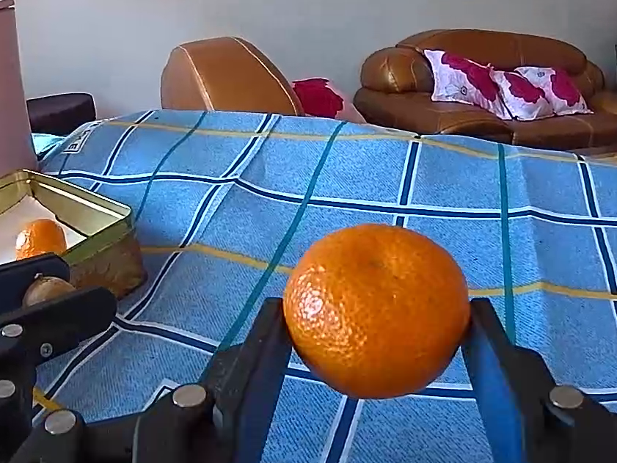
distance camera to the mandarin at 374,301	9.7 cm
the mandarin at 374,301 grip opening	4.3 cm
